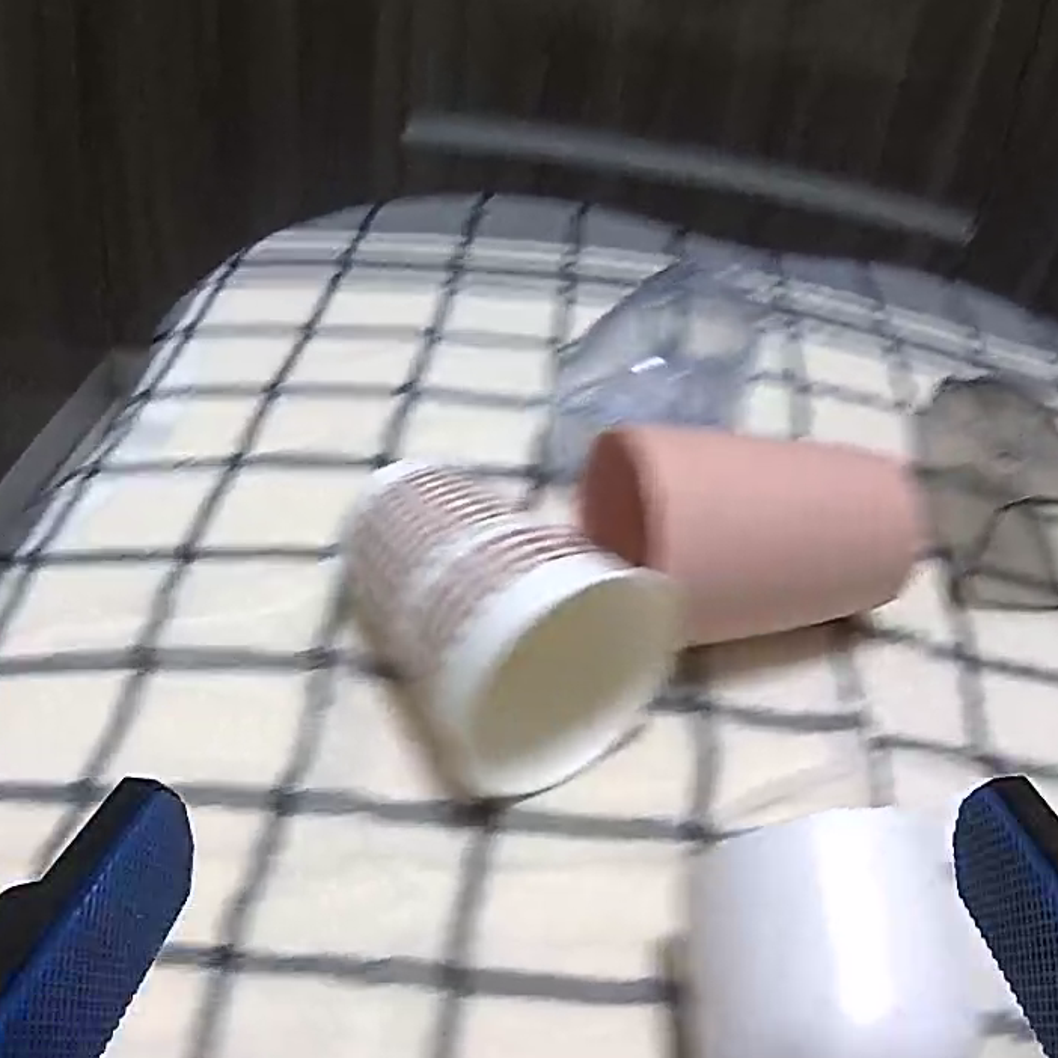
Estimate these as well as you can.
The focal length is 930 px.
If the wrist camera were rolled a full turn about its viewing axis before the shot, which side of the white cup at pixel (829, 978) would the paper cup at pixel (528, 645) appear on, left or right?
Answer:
left
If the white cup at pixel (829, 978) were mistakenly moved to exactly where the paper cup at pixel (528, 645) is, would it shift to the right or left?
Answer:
left
